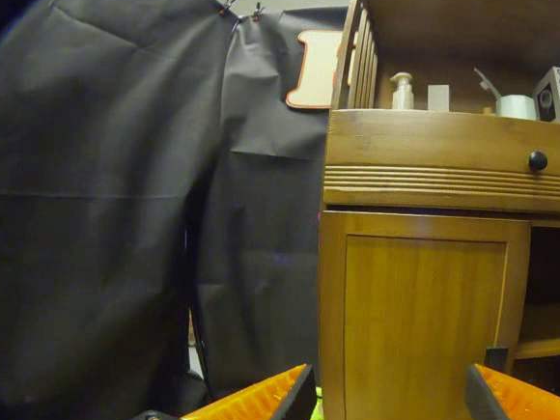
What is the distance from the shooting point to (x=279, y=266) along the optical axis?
2.532 ft

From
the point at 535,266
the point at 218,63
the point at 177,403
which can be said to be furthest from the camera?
the point at 218,63

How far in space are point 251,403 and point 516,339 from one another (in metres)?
0.364

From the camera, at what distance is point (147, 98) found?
60.4cm

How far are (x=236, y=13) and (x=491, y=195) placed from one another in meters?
1.192

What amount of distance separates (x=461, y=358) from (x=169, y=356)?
631 mm

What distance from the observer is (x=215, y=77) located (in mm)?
809

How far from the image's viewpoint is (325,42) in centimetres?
88.0

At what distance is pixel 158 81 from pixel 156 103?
0.222 feet

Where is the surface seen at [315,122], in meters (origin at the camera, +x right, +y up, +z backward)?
(0.083, 0.270, -0.810)

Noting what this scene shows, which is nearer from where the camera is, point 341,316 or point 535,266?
point 341,316

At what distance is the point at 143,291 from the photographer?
546 mm

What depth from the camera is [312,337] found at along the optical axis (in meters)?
0.742

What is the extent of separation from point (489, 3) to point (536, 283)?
0.739 meters

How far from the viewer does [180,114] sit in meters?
0.693

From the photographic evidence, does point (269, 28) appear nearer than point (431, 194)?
No

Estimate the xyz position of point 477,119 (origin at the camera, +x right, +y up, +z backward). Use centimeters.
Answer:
(23.4, 13.6, -31.1)

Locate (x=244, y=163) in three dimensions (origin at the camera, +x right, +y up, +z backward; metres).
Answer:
(-0.095, 0.132, -0.786)

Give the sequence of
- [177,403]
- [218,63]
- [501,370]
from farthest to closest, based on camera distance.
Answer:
[218,63] → [177,403] → [501,370]

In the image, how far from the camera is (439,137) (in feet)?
1.081

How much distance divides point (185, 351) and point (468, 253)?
0.720 m

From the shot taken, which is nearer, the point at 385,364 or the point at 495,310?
the point at 495,310

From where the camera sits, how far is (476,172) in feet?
1.003
